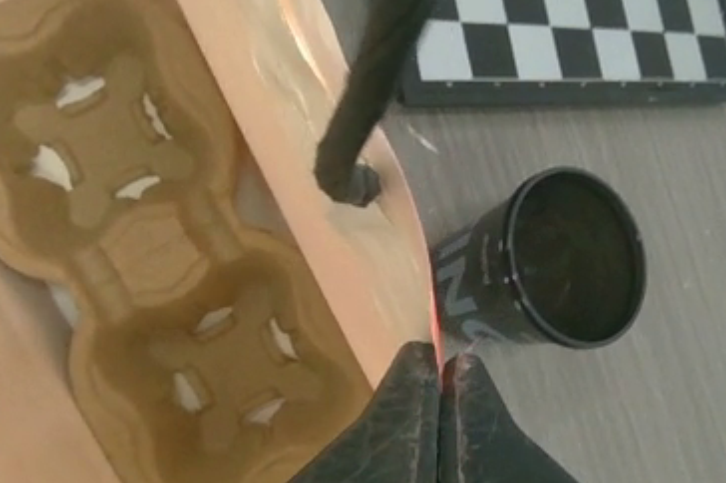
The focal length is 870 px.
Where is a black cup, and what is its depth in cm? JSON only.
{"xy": [495, 260], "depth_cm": 41.0}
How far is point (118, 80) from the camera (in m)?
0.340
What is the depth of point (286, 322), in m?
0.351
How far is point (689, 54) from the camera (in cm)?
62.6
